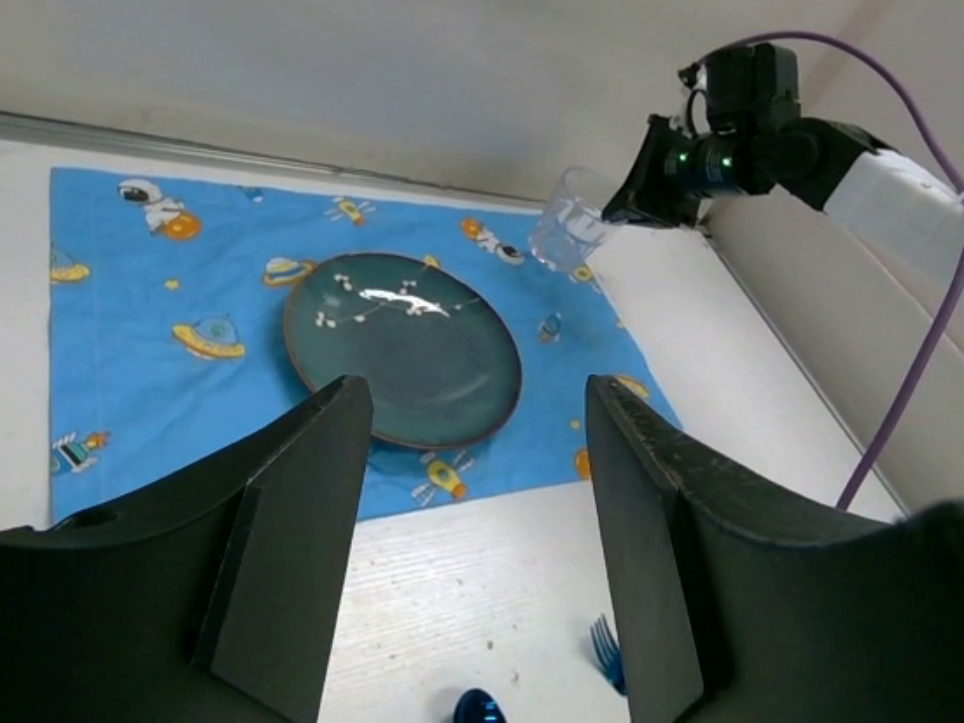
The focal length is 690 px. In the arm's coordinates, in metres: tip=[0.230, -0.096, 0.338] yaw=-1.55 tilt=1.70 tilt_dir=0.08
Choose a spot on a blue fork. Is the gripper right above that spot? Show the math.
Blue fork: at (606, 660)
Going straight down, the gripper lands: below the image
Gap right in the image ≈ 0.243 m
Gap up in the image ≈ 0.094 m
Image right, in the arm's axes = (cos(yaw), sin(yaw)) = (cos(-1.55), sin(-1.55)) = (0.021, -1.000)
Image up, in the arm's axes = (-sin(yaw), cos(yaw)) = (1.000, 0.021)
Move = gap right × image right + gap up × image up = 0.243 × (0.021, -1.000) + 0.094 × (1.000, 0.021) = (0.099, -0.241) m
Target = tip + move = (0.230, -0.096) + (0.099, -0.241) = (0.329, -0.337) m
Distance to move = √(0.099² + (-0.241)²) = 0.261 m
Lined up (within 0.02 m)? 0.261 ≥ 0.02, so no
